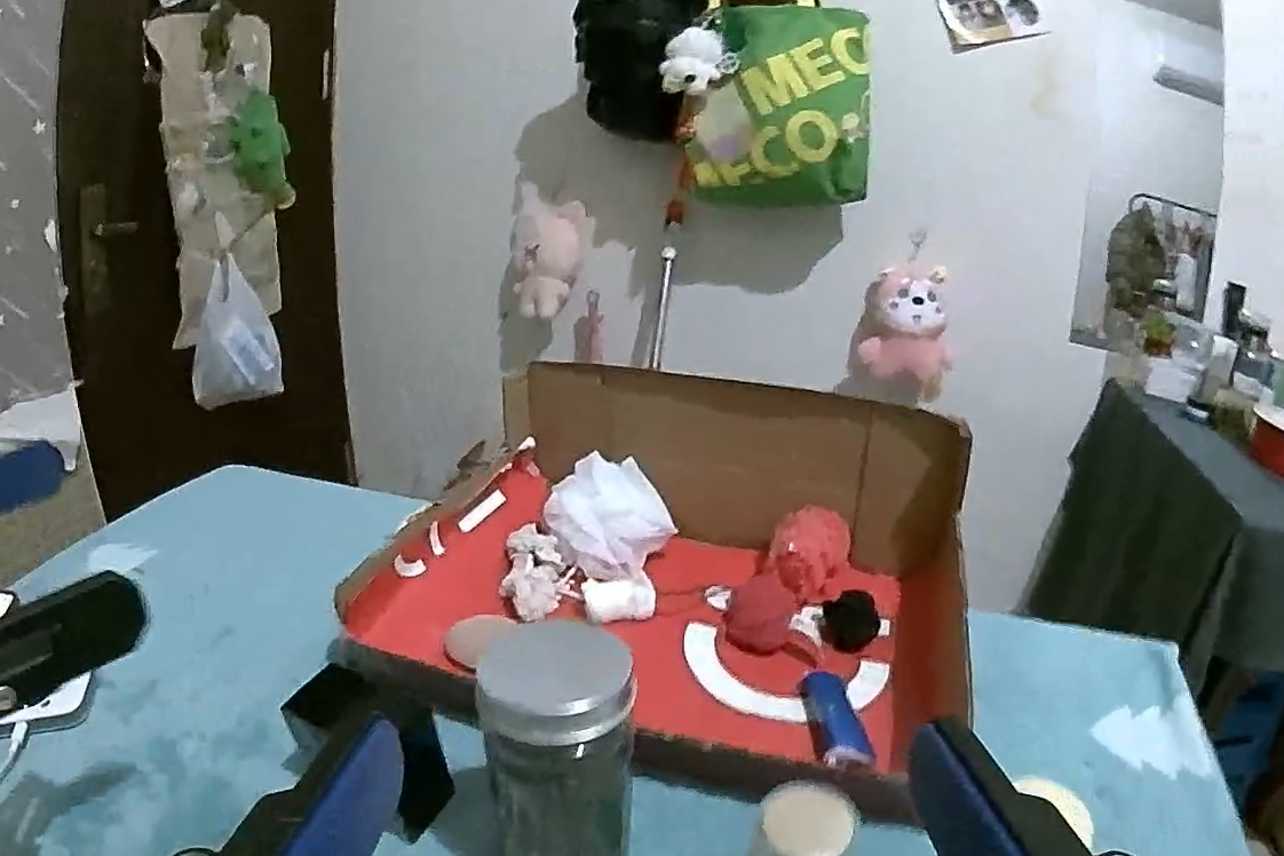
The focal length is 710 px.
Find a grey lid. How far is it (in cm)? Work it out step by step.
Pixel: (556, 675)
Endpoints: (477, 683), (633, 683)
Apparent size = 633 - 477 = 156 px
Physical size ≈ 5.3 cm
Distance = focal length * physical size / apparent size = 710 * 5.3 / 156 = 24.1 cm
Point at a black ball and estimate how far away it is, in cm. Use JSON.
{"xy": [853, 617], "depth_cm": 44.7}
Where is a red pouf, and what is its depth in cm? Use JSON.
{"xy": [813, 544], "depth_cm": 48.9}
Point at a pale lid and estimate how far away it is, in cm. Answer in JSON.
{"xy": [808, 817], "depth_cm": 24.0}
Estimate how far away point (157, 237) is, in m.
1.093
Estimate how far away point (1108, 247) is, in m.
1.063
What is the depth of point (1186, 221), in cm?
97.3
